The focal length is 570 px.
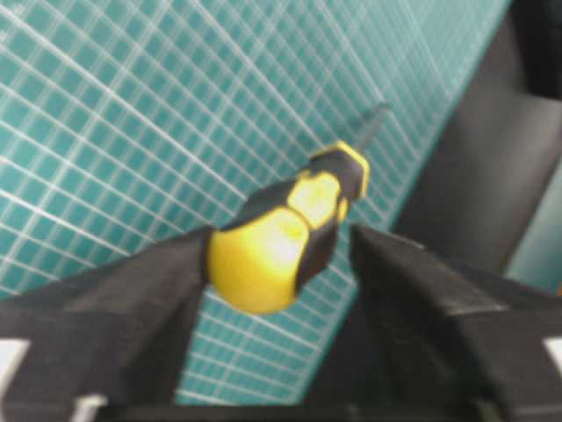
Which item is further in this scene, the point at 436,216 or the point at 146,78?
the point at 436,216

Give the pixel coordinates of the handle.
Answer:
(329, 185)

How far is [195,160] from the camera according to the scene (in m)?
0.231

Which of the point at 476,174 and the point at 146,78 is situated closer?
the point at 146,78

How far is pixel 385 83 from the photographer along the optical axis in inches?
11.97

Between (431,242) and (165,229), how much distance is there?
9.94 inches

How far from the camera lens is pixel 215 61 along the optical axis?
0.218 metres

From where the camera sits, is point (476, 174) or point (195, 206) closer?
point (195, 206)

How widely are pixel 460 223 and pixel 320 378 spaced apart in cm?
17.1

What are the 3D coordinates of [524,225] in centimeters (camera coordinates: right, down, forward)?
(24.4, 0.6, 56.4)

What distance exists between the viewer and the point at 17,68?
0.551ft

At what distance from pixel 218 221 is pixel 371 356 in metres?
0.220

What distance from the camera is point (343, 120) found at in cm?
29.1

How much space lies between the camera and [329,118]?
0.926 feet

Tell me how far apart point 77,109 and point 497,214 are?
0.408 m

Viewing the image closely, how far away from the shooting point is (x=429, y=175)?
0.383m

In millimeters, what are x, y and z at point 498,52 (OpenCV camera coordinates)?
(149, -113, 384)

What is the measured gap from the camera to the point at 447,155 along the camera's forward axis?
0.390 metres
